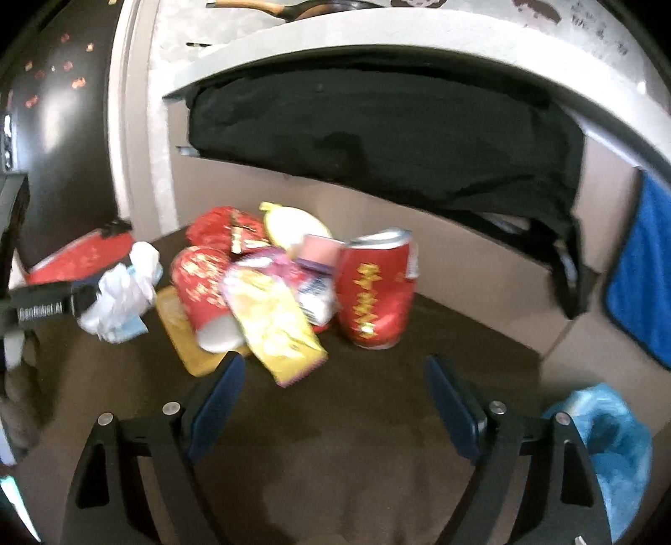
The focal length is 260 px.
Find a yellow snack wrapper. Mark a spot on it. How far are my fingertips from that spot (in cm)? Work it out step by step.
Where the fingertips would meet: at (336, 355), depth: about 12.9 cm
Yellow snack wrapper: at (280, 337), depth: about 19.7 cm
Forward = object depth - fingertip depth = 19.7 - 12.9 = 6.8 cm
Right of the fingertips: about -4.3 cm
Down from the fingertips: about 0.6 cm
Total distance = sqrt(forward^2 + right^2 + down^2) = sqrt(6.8^2 + (-4.3)^2 + 0.6^2) = 8.1 cm
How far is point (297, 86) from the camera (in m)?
0.266
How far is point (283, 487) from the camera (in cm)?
13.0
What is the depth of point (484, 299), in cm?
27.0
